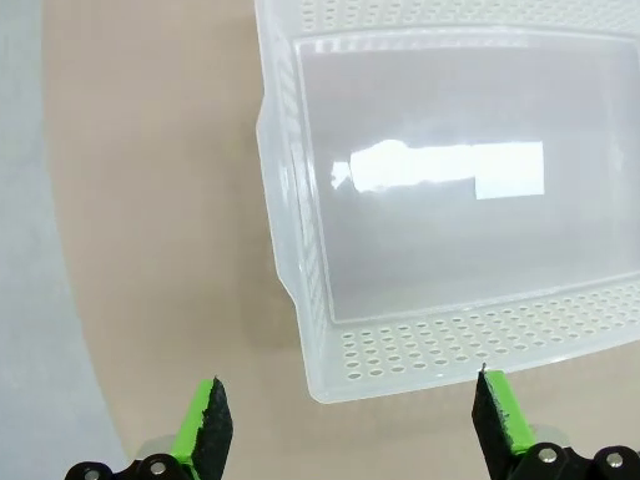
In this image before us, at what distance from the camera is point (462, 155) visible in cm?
27.6

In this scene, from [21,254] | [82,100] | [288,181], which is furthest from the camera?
[21,254]

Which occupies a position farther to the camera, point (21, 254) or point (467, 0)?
point (21, 254)

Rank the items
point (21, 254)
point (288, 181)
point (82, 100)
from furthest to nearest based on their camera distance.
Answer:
point (21, 254), point (82, 100), point (288, 181)

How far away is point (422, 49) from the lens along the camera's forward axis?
26.4cm

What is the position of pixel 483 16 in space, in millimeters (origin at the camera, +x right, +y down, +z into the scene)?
(99, -139, 244)

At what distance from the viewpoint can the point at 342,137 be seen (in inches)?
10.79

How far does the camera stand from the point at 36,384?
2.774 feet

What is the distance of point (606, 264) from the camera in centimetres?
28.9

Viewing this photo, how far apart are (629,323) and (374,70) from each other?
0.23 metres

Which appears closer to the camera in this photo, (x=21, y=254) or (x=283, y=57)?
(x=283, y=57)

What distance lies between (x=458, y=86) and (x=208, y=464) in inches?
9.98

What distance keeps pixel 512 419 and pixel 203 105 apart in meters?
0.24

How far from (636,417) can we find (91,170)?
48.8 cm

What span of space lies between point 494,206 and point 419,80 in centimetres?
9.5

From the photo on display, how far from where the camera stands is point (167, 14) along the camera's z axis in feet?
0.85

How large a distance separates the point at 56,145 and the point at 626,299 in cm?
41.3

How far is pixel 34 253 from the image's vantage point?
0.79 meters

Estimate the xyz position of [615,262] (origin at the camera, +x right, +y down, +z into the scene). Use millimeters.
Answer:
(221, 14, 288)

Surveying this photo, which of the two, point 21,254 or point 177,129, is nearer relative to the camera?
point 177,129

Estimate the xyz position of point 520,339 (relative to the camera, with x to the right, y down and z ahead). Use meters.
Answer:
(0.118, 0.058, 0.243)

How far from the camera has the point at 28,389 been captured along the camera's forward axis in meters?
0.85

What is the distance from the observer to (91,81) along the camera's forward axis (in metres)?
0.27
